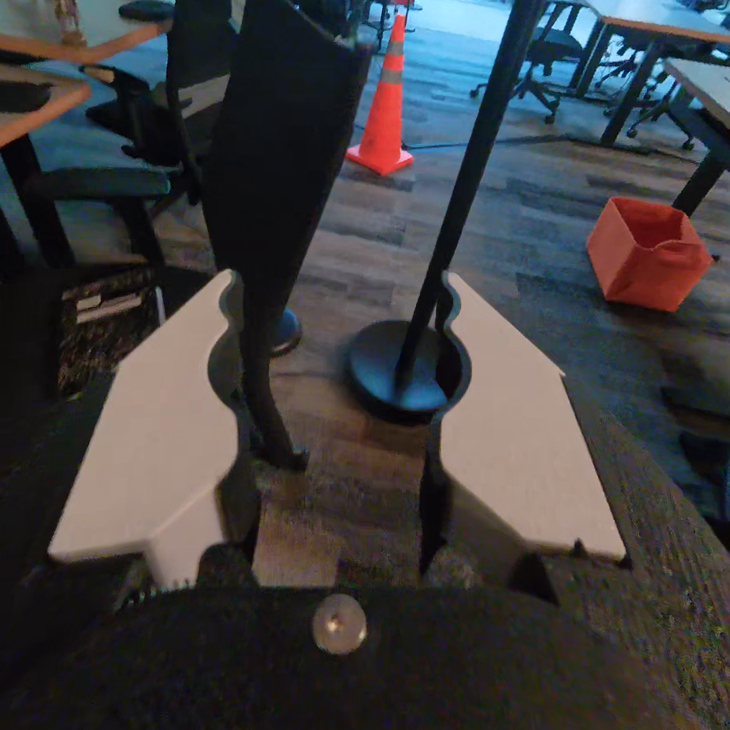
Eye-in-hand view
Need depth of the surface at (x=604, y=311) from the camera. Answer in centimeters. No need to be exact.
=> Approximately 187 cm.
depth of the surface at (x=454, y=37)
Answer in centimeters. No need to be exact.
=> 459 cm or so.
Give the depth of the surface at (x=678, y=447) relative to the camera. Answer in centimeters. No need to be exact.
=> The camera is 149 cm from the surface at (x=678, y=447).
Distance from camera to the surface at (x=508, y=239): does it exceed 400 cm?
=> No
